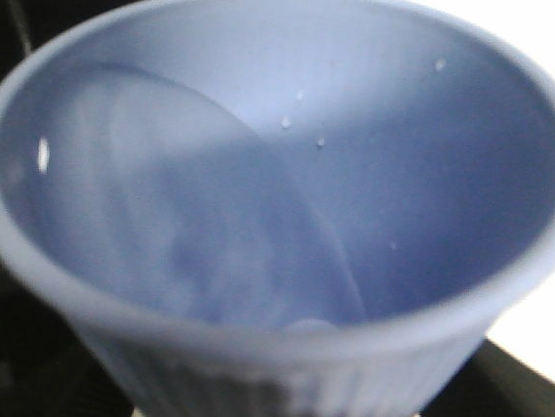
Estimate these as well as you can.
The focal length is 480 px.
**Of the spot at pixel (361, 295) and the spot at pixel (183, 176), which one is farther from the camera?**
The spot at pixel (361, 295), it's more distant.

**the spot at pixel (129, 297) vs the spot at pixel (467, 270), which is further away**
Looks like the spot at pixel (129, 297).

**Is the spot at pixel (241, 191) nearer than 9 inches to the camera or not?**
yes

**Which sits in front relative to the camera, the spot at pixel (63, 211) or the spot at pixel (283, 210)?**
Closer: the spot at pixel (63, 211)

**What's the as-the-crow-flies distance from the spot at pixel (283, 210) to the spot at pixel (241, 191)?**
Looks like 0.9 inches.

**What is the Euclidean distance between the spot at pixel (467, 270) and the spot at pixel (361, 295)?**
Roughly 2.3 inches.

